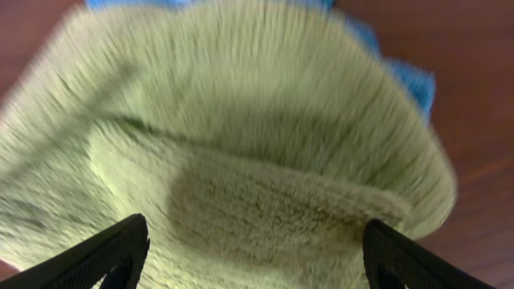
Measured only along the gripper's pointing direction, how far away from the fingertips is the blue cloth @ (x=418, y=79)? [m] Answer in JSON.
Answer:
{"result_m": 0.054}
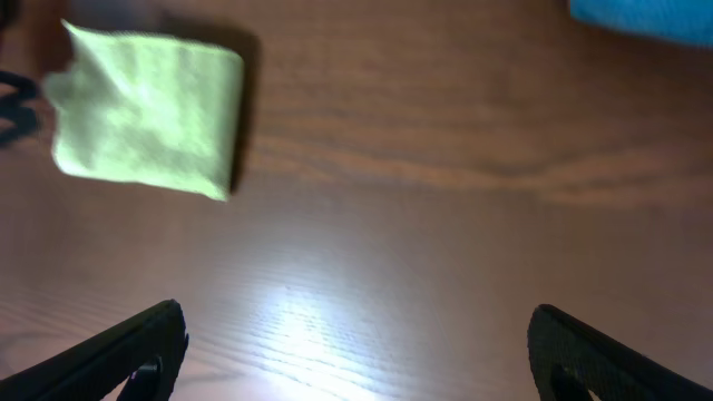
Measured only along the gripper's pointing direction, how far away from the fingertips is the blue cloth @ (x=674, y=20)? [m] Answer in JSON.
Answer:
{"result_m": 0.169}
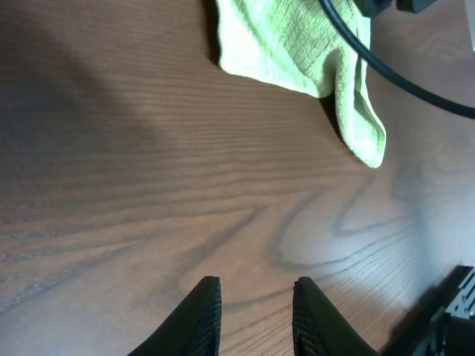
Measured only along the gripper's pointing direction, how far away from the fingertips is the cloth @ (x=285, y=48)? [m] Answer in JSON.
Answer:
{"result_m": 0.246}
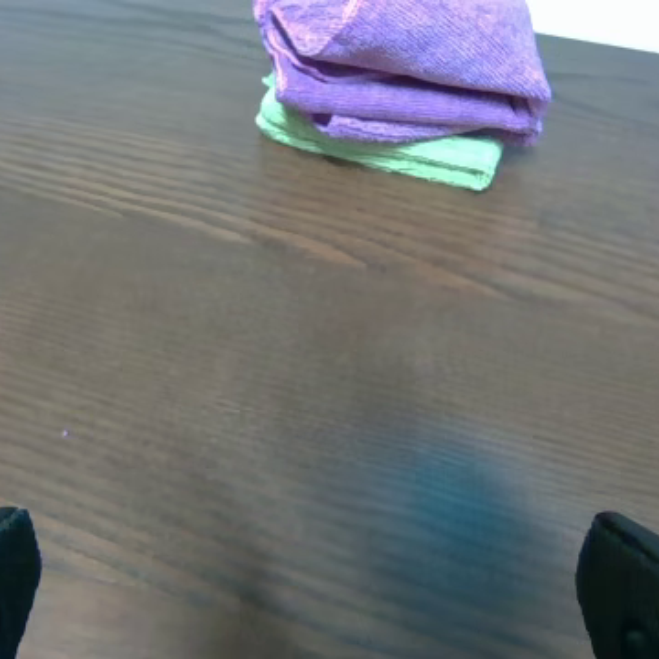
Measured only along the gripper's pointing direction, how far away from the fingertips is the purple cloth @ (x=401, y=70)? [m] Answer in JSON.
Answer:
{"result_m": 0.264}
